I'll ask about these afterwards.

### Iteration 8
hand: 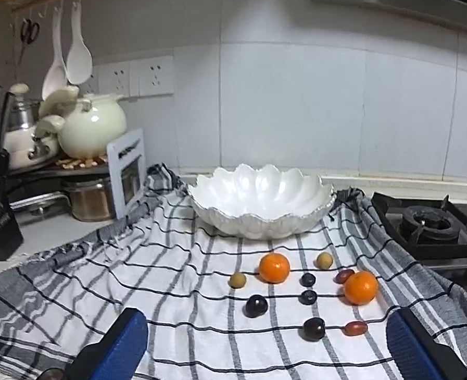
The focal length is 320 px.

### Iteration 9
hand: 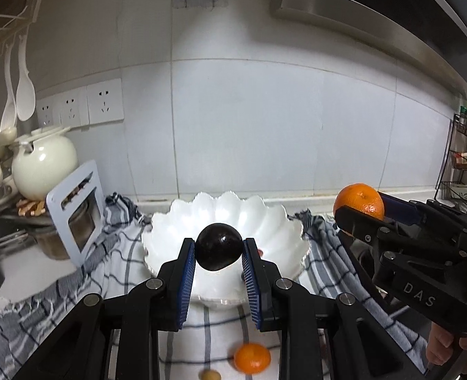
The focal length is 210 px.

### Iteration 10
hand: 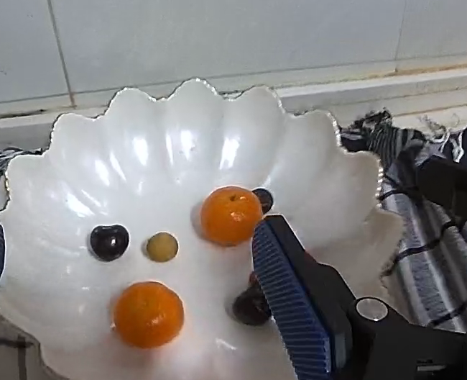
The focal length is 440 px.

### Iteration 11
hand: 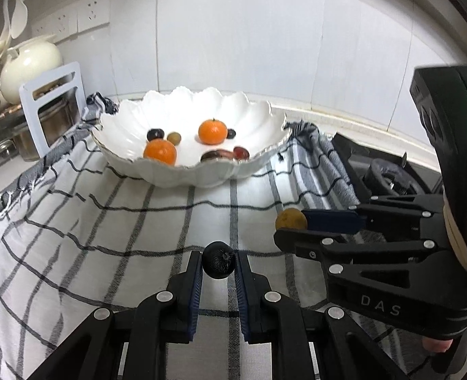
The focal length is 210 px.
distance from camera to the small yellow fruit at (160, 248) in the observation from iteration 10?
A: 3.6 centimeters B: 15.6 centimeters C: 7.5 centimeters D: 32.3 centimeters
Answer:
D
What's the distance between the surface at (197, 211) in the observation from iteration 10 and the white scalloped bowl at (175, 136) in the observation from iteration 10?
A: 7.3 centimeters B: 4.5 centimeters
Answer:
A

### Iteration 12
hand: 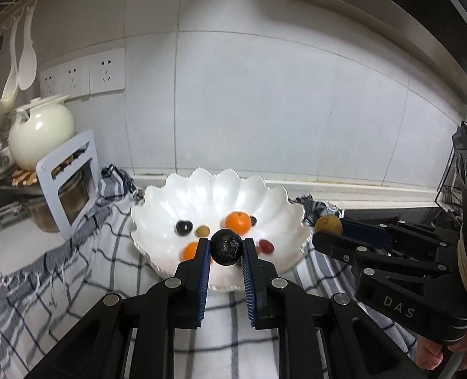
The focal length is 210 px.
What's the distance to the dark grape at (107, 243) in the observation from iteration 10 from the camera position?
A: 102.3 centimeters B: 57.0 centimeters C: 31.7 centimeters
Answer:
C

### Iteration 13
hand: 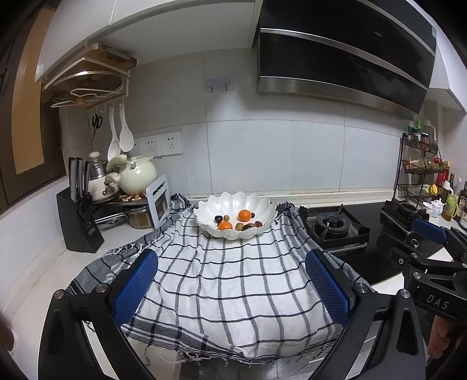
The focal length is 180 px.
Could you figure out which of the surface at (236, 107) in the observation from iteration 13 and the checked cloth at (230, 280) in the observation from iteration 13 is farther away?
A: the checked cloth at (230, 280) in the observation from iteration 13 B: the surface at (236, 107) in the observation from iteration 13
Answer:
B
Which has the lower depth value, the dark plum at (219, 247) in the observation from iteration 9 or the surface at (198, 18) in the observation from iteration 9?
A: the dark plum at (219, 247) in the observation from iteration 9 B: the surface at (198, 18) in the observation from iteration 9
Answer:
A
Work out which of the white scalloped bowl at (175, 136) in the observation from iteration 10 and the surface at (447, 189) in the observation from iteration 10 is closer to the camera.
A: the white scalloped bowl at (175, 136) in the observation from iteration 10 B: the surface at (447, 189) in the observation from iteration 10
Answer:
B
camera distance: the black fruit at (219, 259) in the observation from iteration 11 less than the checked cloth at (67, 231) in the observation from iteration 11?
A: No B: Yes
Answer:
B
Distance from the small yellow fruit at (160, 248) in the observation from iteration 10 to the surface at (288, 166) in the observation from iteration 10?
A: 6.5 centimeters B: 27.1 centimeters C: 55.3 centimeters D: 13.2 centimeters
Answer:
D
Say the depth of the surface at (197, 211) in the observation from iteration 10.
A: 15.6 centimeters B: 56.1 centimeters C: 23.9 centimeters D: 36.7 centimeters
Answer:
D
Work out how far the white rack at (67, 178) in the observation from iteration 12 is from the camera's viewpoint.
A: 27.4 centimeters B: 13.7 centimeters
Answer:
A
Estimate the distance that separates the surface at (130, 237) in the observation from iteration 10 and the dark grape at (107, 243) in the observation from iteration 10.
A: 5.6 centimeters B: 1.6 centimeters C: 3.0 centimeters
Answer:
C
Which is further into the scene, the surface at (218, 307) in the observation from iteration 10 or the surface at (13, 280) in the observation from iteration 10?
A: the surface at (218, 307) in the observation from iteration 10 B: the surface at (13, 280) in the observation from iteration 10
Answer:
A
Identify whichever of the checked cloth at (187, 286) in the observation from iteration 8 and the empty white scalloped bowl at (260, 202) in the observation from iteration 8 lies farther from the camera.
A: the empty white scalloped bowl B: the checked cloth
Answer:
A
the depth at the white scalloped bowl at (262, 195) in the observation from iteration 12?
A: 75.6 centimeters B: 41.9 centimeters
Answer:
B
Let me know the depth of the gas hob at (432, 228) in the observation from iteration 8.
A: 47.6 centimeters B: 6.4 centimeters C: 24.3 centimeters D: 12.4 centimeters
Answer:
A
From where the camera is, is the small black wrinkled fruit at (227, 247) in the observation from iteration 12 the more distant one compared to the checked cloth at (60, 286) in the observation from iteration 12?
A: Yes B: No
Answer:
B
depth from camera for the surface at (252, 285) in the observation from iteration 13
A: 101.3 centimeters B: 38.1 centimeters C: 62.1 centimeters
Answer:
B
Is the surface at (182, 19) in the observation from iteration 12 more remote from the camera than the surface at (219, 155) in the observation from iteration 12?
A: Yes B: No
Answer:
B
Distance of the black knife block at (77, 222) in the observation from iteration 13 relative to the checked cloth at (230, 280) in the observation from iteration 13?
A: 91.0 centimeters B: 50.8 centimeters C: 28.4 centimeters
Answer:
B
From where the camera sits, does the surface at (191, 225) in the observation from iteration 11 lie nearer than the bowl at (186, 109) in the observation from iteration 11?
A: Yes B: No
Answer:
A
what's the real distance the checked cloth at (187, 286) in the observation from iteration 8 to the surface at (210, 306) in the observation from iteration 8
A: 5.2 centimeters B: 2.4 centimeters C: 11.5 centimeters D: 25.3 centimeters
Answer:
A
